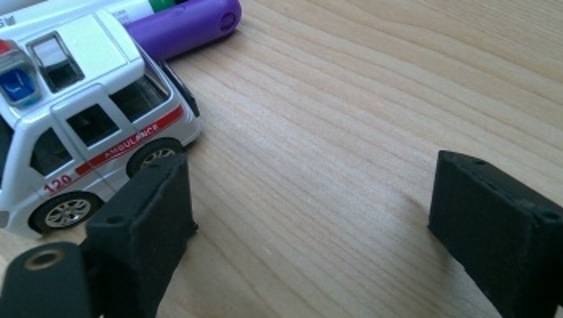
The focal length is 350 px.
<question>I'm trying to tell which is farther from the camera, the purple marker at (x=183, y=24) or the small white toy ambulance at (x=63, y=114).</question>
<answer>My answer is the purple marker.</answer>
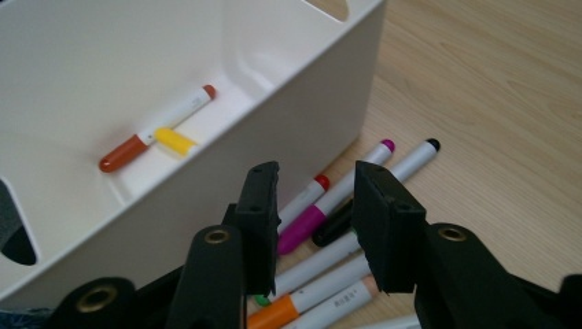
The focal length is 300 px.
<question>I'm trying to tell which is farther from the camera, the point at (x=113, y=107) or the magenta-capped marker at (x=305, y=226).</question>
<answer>My answer is the point at (x=113, y=107).</answer>
